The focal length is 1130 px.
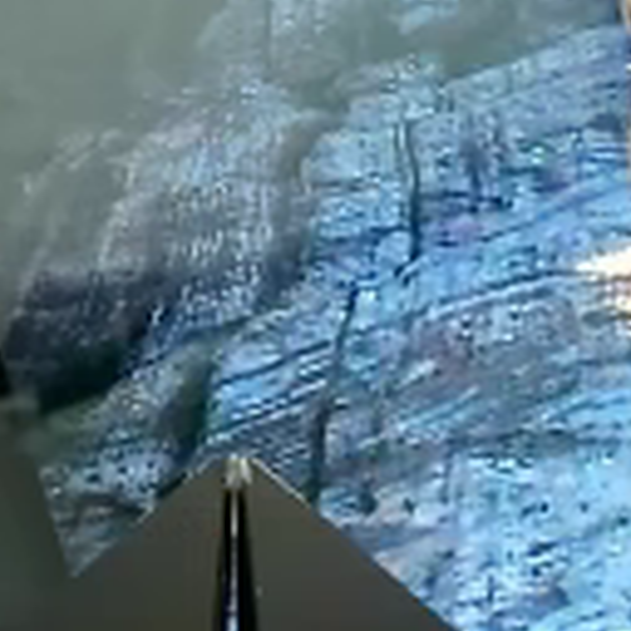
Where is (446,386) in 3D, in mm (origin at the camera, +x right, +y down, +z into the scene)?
(52, 29, 454)

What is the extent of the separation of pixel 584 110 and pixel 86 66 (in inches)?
8.45

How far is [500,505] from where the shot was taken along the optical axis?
1.434 ft

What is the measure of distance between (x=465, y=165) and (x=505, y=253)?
43mm

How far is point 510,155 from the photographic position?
0.49 meters

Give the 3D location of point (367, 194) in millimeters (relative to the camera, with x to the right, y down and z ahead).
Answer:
(22, -51, 483)

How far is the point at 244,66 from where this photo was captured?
1.620 feet

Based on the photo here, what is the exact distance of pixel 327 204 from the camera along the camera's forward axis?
18.79 inches

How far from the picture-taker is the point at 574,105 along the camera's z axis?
501 mm

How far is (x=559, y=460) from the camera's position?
0.44 meters

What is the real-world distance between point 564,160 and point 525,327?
0.08 meters

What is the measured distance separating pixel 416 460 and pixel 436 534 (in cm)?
2.9

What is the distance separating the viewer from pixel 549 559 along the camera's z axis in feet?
1.41

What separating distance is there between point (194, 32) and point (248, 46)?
25mm

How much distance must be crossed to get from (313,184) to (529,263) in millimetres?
96

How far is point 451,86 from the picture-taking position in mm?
508

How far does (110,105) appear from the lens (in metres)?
0.48

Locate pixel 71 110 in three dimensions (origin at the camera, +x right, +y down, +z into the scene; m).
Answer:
(-0.104, -0.087, 0.477)
